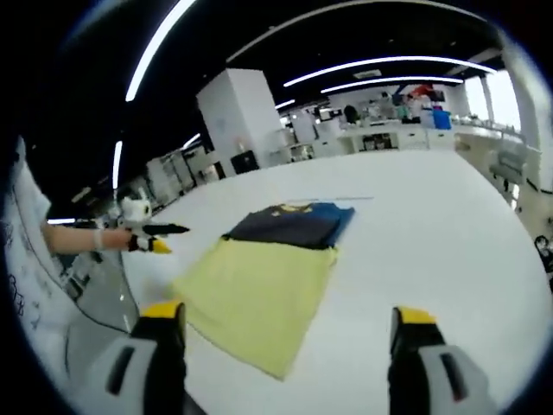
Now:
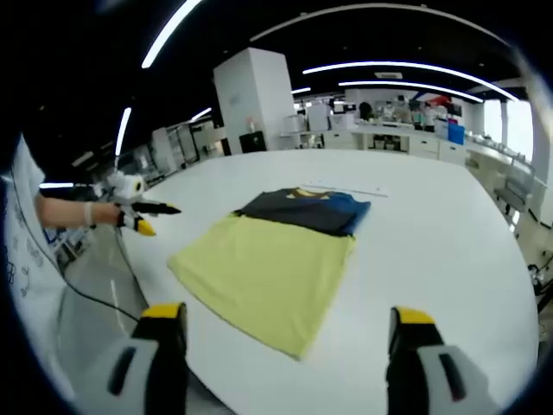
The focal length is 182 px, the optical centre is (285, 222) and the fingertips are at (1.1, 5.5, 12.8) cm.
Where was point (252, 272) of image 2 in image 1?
[238, 295]
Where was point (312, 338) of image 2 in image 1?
[294, 355]
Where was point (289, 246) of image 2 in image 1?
[272, 265]
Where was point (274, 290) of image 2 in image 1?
[258, 310]
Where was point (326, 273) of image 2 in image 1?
[308, 288]
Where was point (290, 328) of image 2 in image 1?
[273, 347]
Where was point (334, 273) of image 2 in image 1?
[316, 287]
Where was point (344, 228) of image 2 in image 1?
[326, 240]
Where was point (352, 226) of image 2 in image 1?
[334, 236]
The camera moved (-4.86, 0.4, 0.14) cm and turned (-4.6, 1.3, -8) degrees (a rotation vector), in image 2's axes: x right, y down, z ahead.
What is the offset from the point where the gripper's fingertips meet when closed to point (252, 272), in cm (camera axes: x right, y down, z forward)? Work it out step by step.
In image 1: (238, 295)
Lens distortion: too large to triangulate
Estimated depth: about 30.4 cm
Right of the camera: about -5.8 cm
Down from the camera: about 8.7 cm
Offset = (right, down, depth) - fingertips = (-5.8, 8.7, 30.4) - (1.1, 5.5, 12.8) = (-6.9, 3.2, 17.6) cm
Between the fingers? no
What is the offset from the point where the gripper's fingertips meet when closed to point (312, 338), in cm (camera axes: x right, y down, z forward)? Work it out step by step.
In image 1: (294, 355)
Lens distortion: too large to triangulate
Estimated depth: about 18.9 cm
Right of the camera: about 3.3 cm
Down from the camera: about 14.1 cm
Offset = (right, down, depth) - fingertips = (3.3, 14.1, 18.9) - (1.1, 5.5, 12.8) = (2.2, 8.6, 6.1) cm
Between the fingers? no
